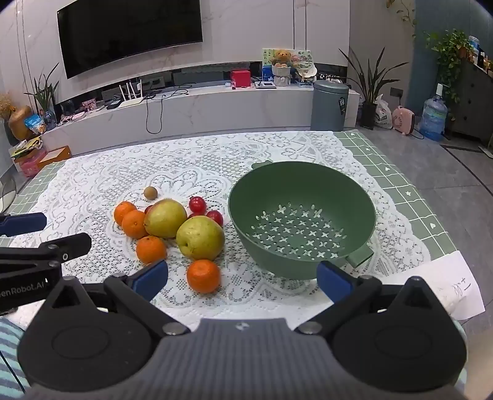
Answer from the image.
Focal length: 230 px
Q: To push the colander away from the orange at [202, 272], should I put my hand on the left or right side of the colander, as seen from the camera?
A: left
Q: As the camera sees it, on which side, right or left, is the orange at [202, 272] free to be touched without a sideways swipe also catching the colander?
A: left
